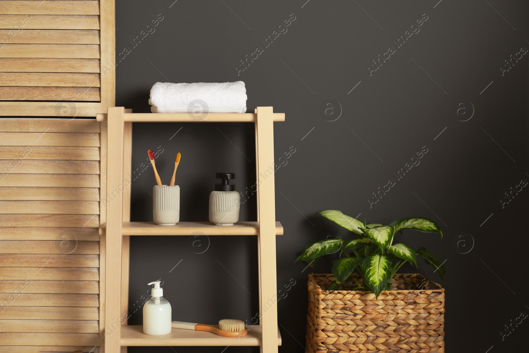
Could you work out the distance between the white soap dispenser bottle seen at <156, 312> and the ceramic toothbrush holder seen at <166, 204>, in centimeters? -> 29.1 centimeters
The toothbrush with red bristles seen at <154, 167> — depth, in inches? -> 59.3 inches
